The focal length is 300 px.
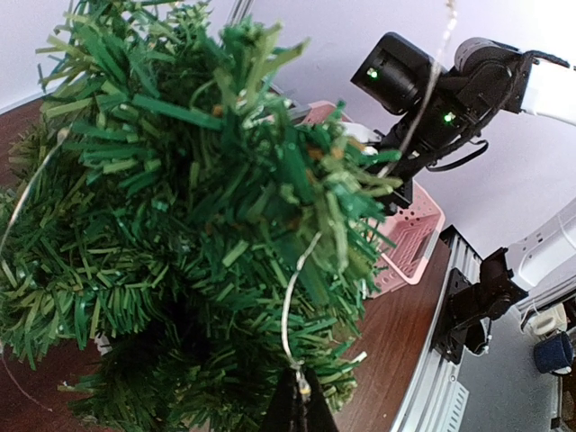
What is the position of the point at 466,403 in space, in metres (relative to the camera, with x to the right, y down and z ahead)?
(0.275, 0.288, 0.379)

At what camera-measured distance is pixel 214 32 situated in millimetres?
607

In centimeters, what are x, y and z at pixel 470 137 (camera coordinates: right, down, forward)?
(17.0, -8.6, 25.5)

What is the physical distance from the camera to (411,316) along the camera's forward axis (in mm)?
434

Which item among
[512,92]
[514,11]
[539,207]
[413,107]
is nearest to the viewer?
[512,92]

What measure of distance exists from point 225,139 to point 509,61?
0.883 ft

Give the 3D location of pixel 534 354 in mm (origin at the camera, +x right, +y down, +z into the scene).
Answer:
(579, 314, 535)

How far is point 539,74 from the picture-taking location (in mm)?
187

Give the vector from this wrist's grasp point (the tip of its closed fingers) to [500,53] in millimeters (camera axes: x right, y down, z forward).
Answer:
(180, -205, 104)

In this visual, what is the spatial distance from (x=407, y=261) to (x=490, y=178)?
304 mm

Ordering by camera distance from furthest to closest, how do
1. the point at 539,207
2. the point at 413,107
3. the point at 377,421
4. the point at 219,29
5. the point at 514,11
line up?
the point at 219,29
the point at 539,207
the point at 514,11
the point at 377,421
the point at 413,107

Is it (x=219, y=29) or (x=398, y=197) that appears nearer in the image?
(x=398, y=197)

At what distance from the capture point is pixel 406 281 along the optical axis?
34.6cm

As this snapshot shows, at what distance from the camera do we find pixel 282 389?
0.252 feet

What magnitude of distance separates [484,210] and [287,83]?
0.53 metres

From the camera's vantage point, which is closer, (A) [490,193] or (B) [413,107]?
(B) [413,107]

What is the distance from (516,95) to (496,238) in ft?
1.54

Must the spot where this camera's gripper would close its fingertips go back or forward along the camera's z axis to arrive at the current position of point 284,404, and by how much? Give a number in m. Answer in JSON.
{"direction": "back", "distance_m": 0.023}

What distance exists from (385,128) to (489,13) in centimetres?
32.3

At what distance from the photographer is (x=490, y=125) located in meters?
0.48

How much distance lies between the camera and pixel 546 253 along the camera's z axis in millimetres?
319

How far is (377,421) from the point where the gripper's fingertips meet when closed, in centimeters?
30.6

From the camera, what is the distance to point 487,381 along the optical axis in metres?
0.42

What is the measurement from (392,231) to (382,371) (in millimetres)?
251

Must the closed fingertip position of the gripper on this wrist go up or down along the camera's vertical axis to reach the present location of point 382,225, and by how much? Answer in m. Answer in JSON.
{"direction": "up", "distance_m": 0.052}

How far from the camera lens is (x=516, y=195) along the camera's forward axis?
0.51 m

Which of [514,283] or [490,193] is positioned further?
[490,193]
